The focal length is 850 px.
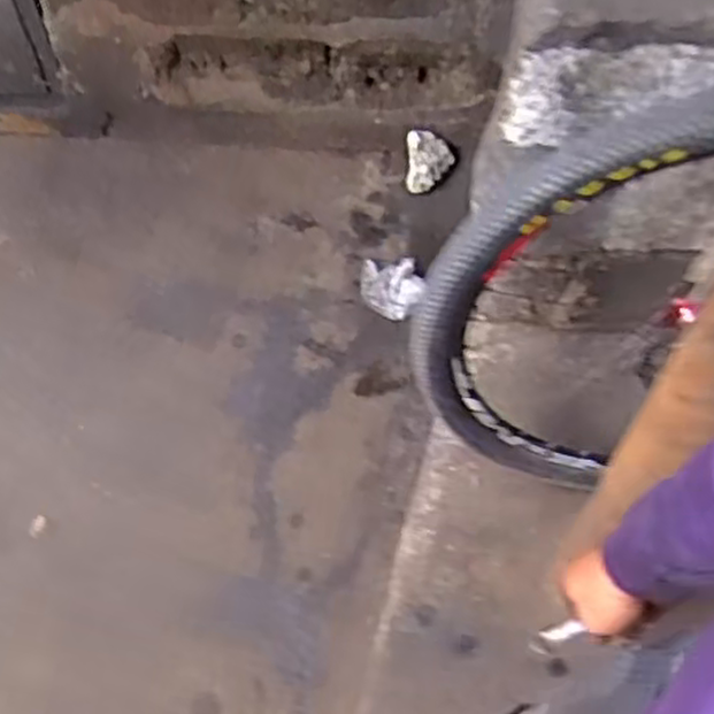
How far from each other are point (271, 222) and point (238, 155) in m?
0.194

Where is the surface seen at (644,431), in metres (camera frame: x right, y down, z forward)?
(0.276, 0.072, 0.834)

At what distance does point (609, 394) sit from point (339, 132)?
863 mm

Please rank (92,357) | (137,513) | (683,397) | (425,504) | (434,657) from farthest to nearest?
(92,357) > (137,513) > (425,504) > (434,657) > (683,397)

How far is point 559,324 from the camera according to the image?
4.707 ft

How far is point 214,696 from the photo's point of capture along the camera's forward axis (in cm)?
133.0

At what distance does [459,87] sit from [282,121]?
38.2 cm

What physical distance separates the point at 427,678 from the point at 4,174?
140.1 cm

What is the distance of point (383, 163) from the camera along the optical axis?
6.219 ft

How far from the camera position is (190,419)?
5.142 ft

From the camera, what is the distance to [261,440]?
1542 mm

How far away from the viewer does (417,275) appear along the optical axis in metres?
1.686

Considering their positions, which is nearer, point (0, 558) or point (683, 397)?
point (683, 397)

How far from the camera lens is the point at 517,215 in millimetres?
886

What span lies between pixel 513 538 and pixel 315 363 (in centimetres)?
52.4

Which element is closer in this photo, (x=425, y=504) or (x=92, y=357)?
(x=425, y=504)

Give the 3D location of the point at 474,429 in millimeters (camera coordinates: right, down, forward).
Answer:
(162, 101, 1194)

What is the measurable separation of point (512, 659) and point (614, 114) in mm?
731

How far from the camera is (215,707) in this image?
4.332 ft

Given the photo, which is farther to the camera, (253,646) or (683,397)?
(253,646)

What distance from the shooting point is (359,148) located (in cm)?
189.1

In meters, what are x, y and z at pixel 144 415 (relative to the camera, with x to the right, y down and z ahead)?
(-0.398, 0.110, 1.570)

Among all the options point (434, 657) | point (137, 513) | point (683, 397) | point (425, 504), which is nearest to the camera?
point (683, 397)
